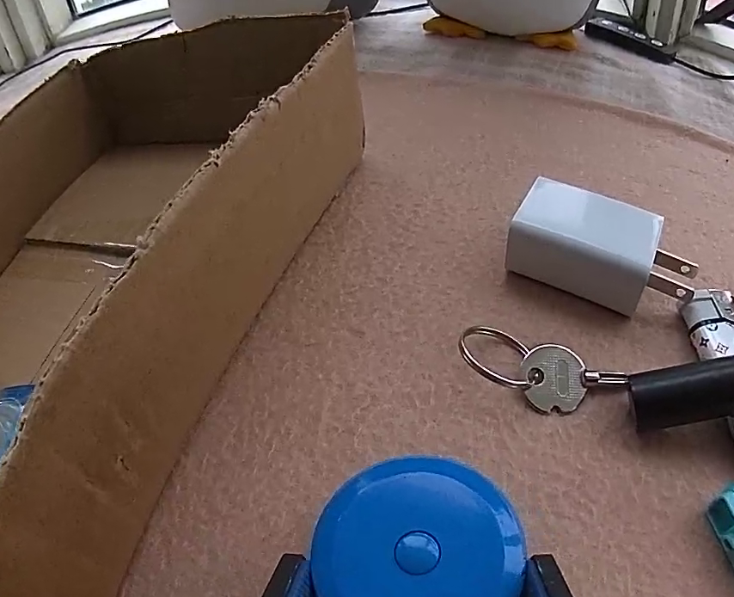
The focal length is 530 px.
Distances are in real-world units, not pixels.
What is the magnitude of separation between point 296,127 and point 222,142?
0.108m

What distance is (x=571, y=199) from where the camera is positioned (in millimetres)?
167

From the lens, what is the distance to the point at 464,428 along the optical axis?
139mm

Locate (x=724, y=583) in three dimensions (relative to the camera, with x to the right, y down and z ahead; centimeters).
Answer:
(9.2, 6.8, 9.9)

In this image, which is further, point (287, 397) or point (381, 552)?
point (287, 397)

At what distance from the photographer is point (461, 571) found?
0.099 metres

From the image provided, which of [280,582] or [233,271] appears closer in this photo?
[280,582]

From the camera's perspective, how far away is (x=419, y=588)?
0.321 ft

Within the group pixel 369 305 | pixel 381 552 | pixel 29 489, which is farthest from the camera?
pixel 369 305

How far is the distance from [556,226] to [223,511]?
0.425 ft

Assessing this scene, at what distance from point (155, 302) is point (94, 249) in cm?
12.6

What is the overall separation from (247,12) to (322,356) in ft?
1.020

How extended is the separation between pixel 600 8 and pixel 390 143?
27.0cm

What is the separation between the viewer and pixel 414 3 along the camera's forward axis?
1.324 feet

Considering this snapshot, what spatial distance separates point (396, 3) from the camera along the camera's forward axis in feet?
1.333

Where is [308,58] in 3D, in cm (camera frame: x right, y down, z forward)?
(-2.6, -10.3, 20.8)

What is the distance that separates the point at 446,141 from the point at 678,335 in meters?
0.134

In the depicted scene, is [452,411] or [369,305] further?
[369,305]

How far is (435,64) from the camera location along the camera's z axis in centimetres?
30.7

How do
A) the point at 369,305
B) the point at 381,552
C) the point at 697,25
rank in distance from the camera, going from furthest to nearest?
1. the point at 697,25
2. the point at 369,305
3. the point at 381,552

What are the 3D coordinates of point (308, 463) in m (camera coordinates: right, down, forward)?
(-0.016, 0.044, 0.138)

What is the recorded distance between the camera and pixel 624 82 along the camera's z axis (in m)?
0.285

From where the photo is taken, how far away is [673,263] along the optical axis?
0.521 feet
